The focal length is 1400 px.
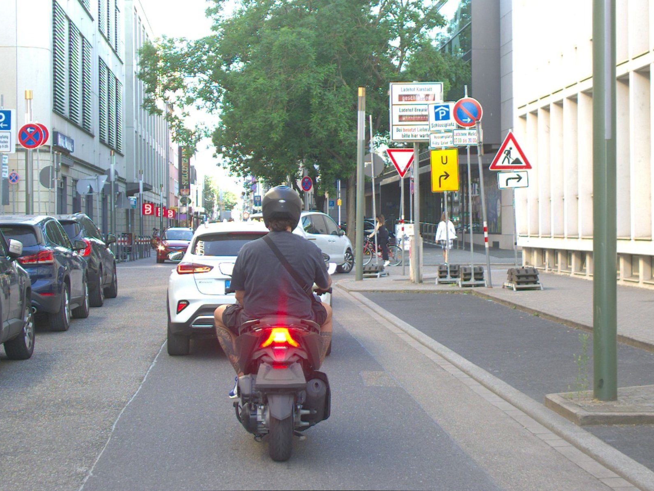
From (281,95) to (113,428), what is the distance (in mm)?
37382

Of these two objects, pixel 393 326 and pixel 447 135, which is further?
pixel 447 135

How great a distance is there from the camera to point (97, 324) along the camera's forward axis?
20.4 meters

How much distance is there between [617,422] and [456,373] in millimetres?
4535

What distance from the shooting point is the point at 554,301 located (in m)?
23.0

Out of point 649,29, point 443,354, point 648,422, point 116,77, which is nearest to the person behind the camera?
point 648,422

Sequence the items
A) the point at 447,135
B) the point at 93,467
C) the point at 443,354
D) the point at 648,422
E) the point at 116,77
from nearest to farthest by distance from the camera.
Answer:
the point at 93,467, the point at 648,422, the point at 443,354, the point at 447,135, the point at 116,77

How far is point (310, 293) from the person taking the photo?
29.1ft

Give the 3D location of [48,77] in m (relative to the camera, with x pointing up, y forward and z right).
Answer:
(5.88, 49.22, -9.82)

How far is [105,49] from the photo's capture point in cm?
6562

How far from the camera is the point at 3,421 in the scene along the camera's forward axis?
35.4 ft

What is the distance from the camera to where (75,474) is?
8.53 meters

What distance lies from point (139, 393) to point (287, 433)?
431cm

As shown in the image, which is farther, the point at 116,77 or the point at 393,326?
the point at 116,77

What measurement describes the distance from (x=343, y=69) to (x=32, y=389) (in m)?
36.1

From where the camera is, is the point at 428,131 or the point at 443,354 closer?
the point at 443,354

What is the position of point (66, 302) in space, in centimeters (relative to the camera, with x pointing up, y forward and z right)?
(-74, 1834, -342)

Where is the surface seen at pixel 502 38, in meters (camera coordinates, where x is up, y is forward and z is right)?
(8.20, 55.87, 6.98)

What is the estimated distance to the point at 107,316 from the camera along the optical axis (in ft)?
73.1

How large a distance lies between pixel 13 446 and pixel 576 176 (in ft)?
77.1

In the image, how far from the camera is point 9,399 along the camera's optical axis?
39.5ft

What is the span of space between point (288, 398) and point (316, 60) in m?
40.0

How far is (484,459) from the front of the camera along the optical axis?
926 centimetres
